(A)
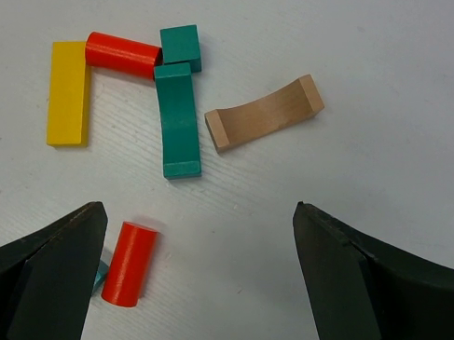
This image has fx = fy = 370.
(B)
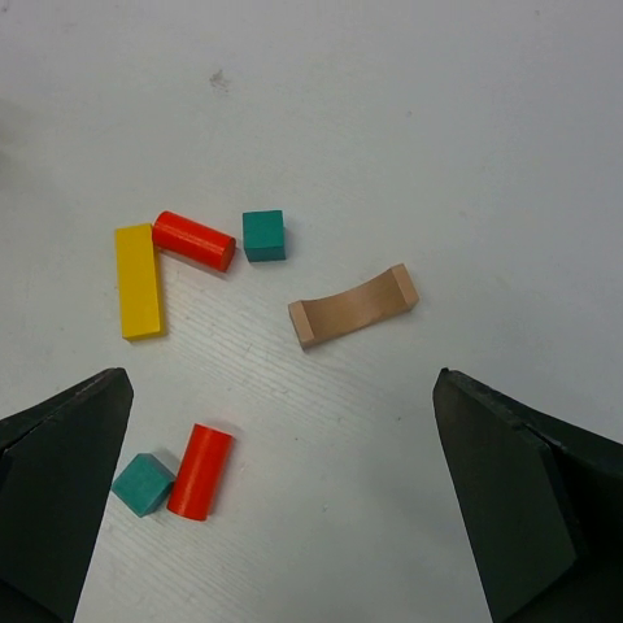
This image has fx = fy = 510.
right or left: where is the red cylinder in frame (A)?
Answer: left
